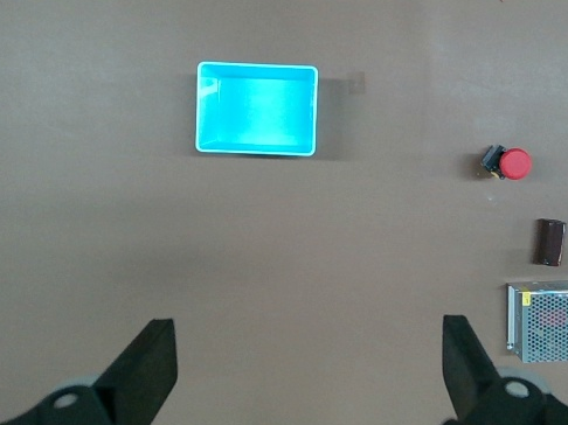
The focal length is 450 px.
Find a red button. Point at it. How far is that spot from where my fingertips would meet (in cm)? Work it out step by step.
Where the fingertips would meet: at (311, 328), depth ≈ 16.4 cm
Red button: at (514, 160), depth ≈ 55.1 cm
Ahead = object depth − fingertip depth = 55.1 − 16.4 = 38.7 cm
Right of the fingertips ≈ 22.3 cm
Down from the fingertips ≈ -5.8 cm
Distance = √(ahead² + right² + down²) = √(38.7² + 22.3² + (-5.8)²) = 45.0 cm
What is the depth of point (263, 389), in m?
0.634
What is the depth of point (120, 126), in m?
0.607
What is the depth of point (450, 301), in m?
0.636
